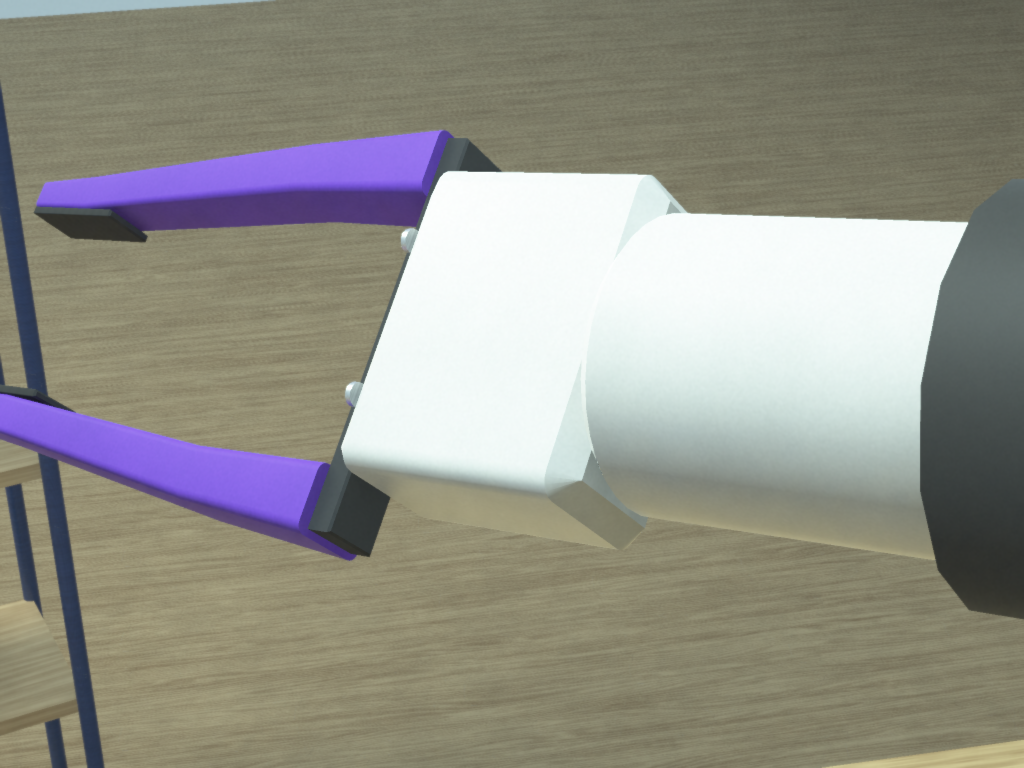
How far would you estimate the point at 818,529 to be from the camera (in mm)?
301

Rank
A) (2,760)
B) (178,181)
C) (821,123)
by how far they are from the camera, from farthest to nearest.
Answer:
(821,123) → (2,760) → (178,181)

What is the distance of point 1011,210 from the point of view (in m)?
0.275

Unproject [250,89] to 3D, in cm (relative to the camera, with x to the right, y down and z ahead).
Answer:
(-57.2, -64.4, 395.2)

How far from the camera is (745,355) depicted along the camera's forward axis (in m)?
0.293

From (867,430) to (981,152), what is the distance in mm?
3329

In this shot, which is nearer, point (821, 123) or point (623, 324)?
point (623, 324)

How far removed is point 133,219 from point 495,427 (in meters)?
0.147

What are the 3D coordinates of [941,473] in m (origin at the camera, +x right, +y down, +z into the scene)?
(0.064, 0.013, 0.268)

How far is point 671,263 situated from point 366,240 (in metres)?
2.844

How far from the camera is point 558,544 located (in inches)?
86.96

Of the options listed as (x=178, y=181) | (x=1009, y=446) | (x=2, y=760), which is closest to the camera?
(x=1009, y=446)

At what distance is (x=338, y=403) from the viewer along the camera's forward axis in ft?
8.424

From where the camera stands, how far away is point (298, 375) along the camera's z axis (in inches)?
104.44

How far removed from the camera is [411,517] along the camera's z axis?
2275 millimetres

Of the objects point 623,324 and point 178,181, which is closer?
point 623,324

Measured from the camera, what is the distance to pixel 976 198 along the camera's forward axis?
10.651ft

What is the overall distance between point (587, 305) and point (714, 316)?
0.118 feet

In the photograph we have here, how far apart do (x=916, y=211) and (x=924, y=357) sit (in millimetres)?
3007

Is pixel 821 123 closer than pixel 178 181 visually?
No

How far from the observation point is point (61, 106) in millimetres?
3872

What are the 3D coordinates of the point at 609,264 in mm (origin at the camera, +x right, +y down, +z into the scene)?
(18, -22, 330)

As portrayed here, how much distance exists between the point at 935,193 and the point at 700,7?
1387 mm
